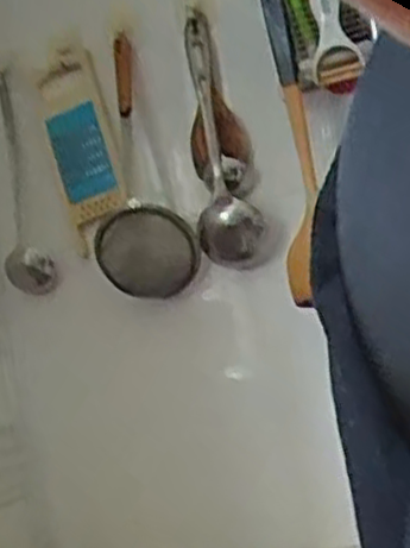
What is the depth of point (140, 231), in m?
1.180
